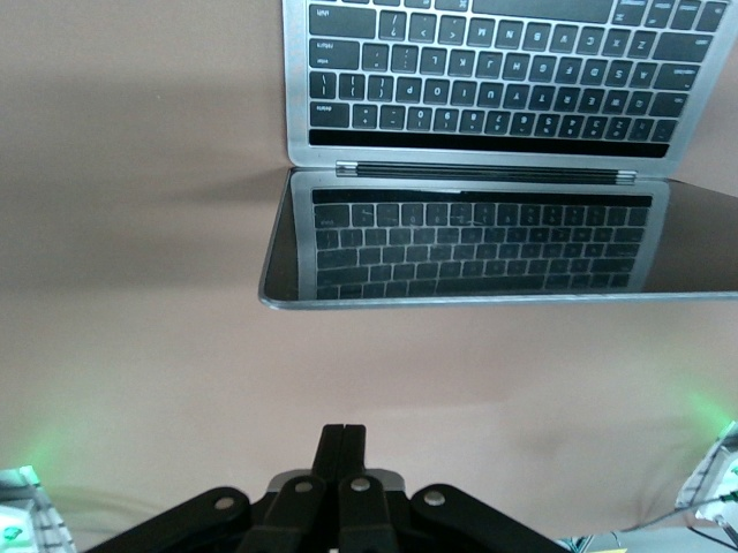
<question>Find a screen and give the pixel. It may not be in the frame, in which case answer skip.</question>
<answer>(473, 248)</answer>
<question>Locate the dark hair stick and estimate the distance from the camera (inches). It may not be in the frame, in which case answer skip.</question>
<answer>skip</answer>
